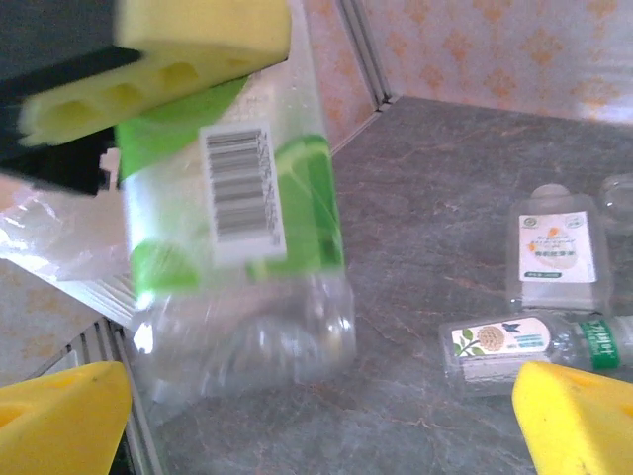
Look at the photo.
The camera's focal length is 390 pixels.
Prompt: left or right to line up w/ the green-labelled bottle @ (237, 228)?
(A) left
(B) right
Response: A

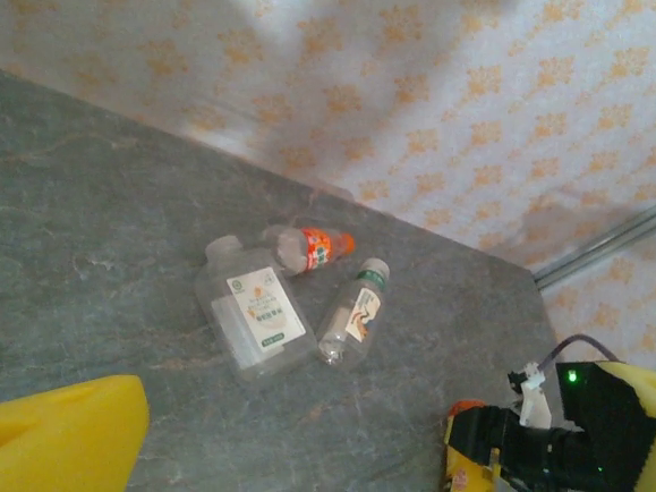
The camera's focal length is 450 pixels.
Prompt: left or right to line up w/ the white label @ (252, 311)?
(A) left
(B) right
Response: A

